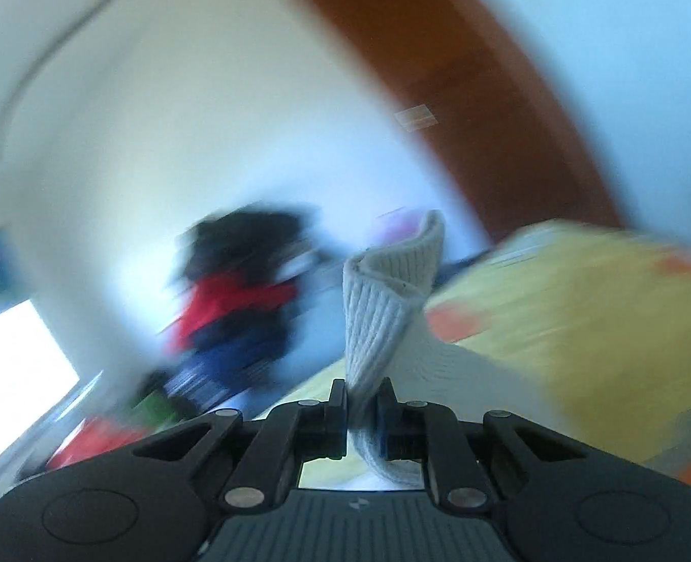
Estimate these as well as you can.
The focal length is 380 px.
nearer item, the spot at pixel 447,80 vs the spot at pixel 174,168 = The spot at pixel 447,80
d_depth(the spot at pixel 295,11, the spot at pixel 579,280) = 1.51m
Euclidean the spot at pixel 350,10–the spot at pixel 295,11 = 0.34m
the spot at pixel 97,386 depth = 2.05m
